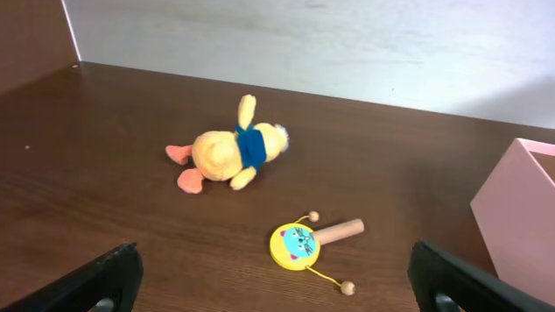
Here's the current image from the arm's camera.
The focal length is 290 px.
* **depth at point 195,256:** 27 centimetres
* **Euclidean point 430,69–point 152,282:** 57 centimetres
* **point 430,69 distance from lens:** 55 centimetres
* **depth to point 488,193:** 33 centimetres
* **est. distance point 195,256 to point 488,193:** 34 centimetres
